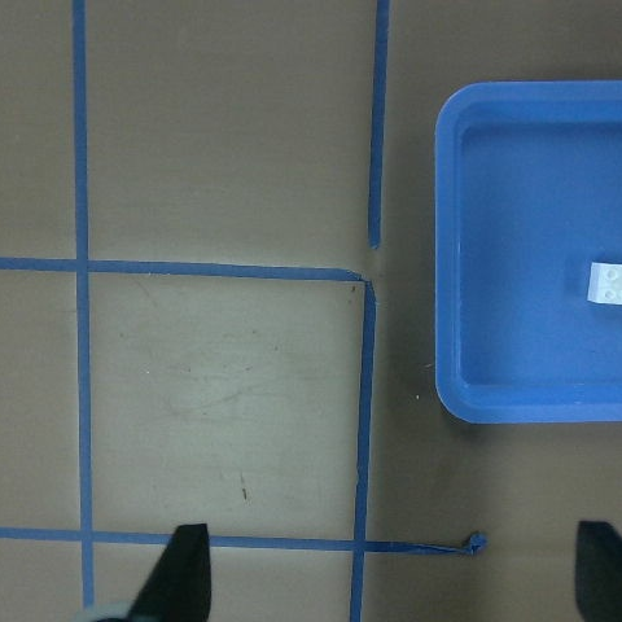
Measured from the fingertips, the tray @ (563, 175) is 16.0 in away.
